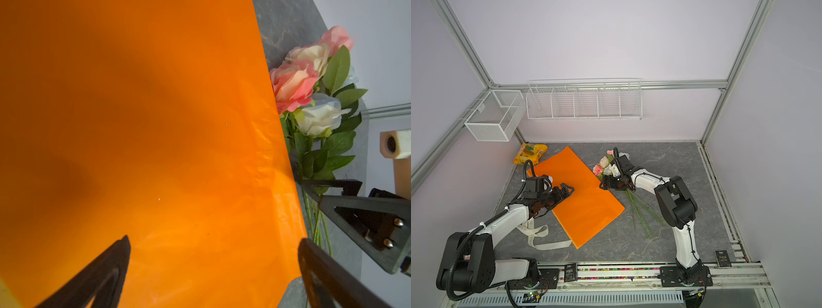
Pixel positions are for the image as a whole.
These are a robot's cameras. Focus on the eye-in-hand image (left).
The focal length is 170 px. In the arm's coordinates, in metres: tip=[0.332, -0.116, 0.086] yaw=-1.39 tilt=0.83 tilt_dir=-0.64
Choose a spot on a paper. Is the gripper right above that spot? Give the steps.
Paper: at (119, 120)
Where the gripper would land: (154, 219)
Error right in the image ≈ -0.030 m
Error up in the image ≈ 0.077 m
Image right, in the arm's axes = (cos(yaw), sin(yaw)) = (cos(-1.39), sin(-1.39)) = (0.180, -0.984)
Image up, in the arm's axes = (-sin(yaw), cos(yaw)) = (0.984, 0.180)
Move = error right × image right + error up × image up = -0.030 × (0.180, -0.984) + 0.077 × (0.984, 0.180) = (0.070, 0.043) m
New position = tip + move = (0.332, -0.116) + (0.070, 0.043) = (0.402, -0.073) m
Distance to move = √(0.070² + 0.043²) = 0.082 m
Lined up (within 0.02 m)? 0.082 ≥ 0.02, so no
